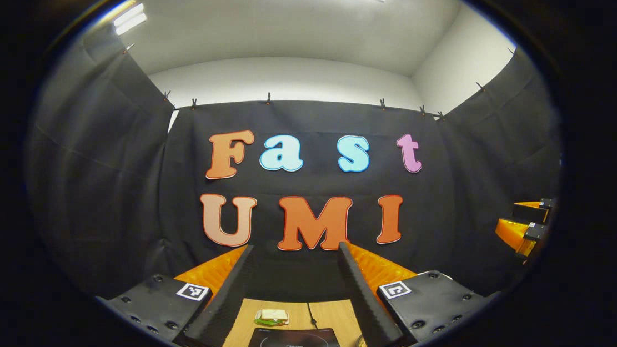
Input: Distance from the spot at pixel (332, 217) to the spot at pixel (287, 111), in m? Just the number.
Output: 0.697
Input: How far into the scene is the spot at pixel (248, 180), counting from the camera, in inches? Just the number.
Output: 30.7
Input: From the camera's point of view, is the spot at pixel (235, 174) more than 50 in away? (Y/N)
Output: N.
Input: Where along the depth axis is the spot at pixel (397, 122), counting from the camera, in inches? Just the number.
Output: 37.3
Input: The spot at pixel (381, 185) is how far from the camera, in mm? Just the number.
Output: 803
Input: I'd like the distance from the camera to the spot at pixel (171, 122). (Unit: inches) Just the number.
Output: 34.0
